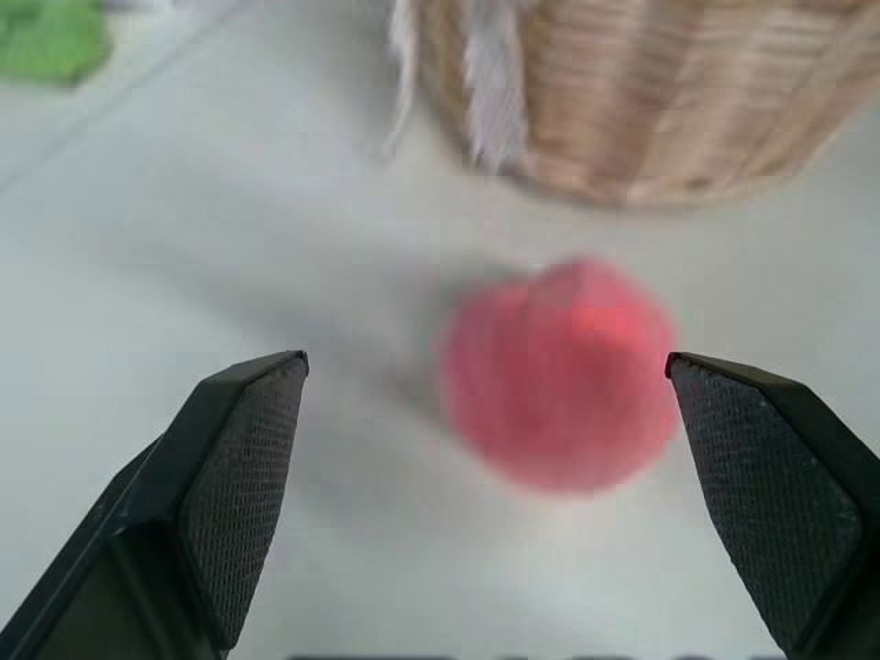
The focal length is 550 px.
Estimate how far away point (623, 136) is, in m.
0.168
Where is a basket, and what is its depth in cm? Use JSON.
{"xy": [664, 102], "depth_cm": 15.2}
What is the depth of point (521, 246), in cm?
20.8
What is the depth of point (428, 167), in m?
0.227
